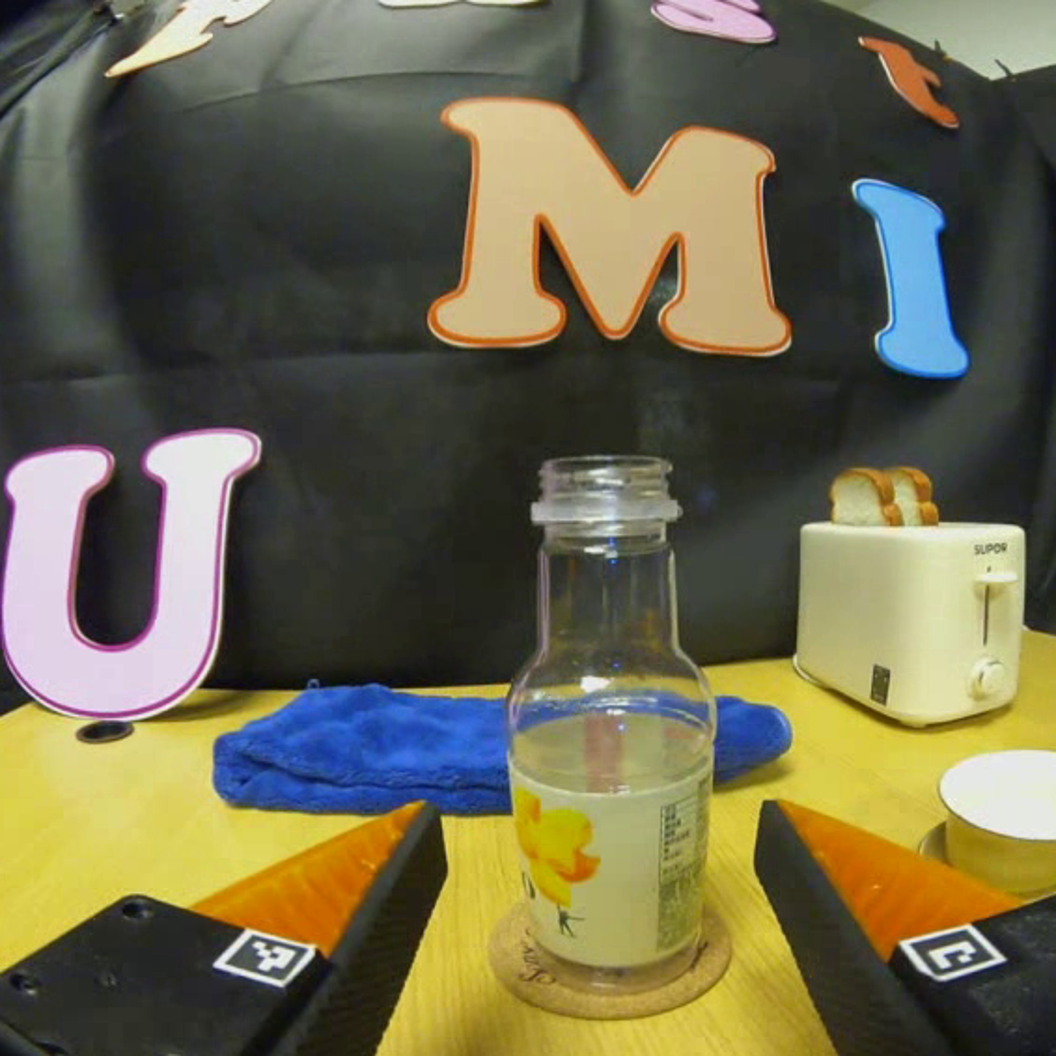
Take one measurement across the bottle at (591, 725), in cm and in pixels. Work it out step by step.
Real size ~ 5.0 cm
Endpoints: (508, 725), (715, 725)
Apparent size = 715 - 508 = 207 px
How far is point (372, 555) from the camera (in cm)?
48.4
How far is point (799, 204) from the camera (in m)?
0.53
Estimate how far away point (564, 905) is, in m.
0.14
